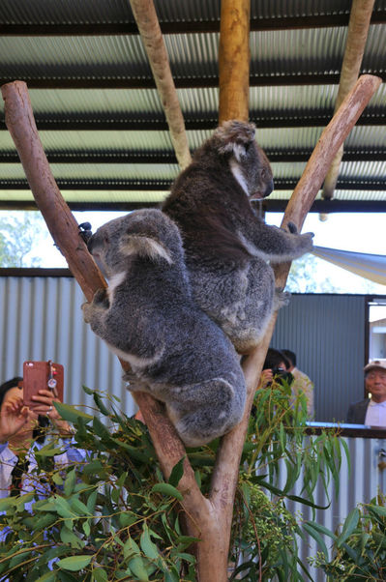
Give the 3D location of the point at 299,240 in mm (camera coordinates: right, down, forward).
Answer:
(355, -170, 2053)

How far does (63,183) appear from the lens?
24.4 feet

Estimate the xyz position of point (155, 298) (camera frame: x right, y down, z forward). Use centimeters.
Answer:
(-10, 2, 158)

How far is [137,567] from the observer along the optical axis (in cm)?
126

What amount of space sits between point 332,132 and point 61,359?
10.2ft

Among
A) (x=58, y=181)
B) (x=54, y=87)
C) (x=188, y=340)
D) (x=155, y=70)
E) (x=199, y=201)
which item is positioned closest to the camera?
(x=188, y=340)

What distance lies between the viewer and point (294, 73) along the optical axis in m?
5.46

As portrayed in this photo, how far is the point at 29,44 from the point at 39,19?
0.30 metres

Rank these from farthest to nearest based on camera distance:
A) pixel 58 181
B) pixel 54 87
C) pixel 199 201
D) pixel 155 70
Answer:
pixel 58 181 > pixel 54 87 > pixel 155 70 > pixel 199 201

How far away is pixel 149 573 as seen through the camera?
4.26ft

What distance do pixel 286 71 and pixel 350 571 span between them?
4678 mm

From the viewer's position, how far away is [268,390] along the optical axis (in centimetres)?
200

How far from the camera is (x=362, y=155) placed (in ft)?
21.6

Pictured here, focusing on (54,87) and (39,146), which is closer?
(39,146)

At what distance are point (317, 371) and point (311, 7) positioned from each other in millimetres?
4306

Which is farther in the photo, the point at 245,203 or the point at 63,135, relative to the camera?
the point at 63,135

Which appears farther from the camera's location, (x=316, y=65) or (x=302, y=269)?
(x=302, y=269)

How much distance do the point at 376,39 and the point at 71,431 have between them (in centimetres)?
446

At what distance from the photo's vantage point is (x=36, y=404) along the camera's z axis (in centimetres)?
214

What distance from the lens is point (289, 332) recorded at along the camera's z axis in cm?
762

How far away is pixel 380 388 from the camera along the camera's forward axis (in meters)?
4.42

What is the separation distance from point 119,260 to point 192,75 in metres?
4.29

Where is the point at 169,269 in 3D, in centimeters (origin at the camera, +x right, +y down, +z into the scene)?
(-6, -6, 164)
